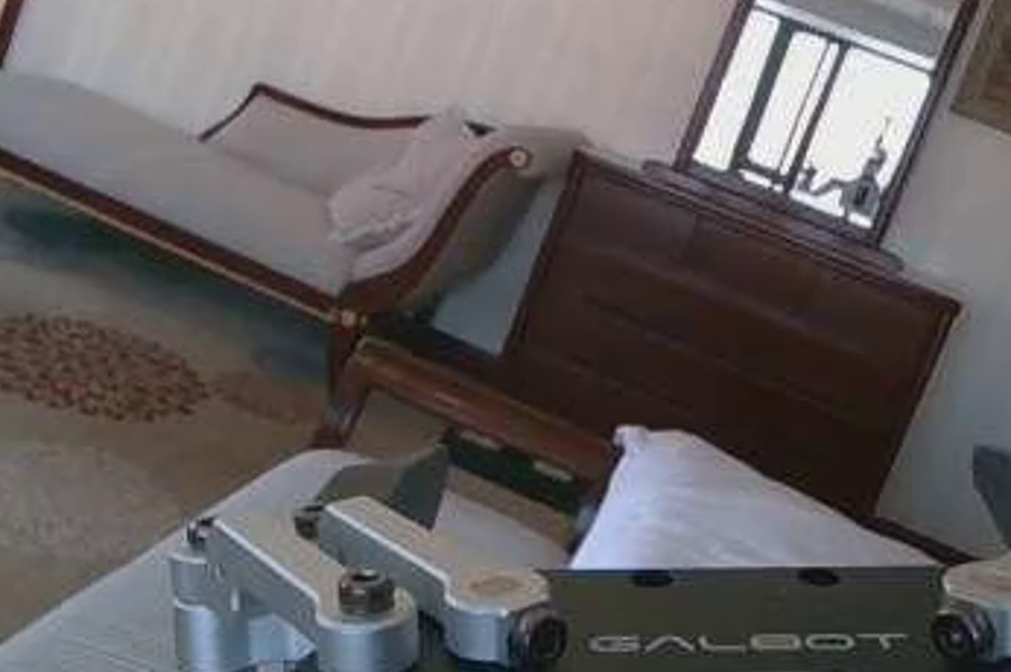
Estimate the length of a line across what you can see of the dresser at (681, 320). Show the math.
True span ≈ 114.0 cm
Edges: (539, 263), (913, 413)
Span in pixels = √((913 - 539)² + (413 - 263)²) = 403 px
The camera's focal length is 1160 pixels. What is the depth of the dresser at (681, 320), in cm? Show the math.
Depth = focal length · true span / span in pixels = 1160 · 114.0 / 403 = 328.1 cm
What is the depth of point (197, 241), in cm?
319.8
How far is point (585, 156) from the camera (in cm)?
329.7
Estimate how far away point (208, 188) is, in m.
3.29
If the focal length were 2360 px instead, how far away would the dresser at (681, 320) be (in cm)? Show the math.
Depth = focal length · true span / span in pixels = 2360 · 114.0 / 403 = 667.6 cm
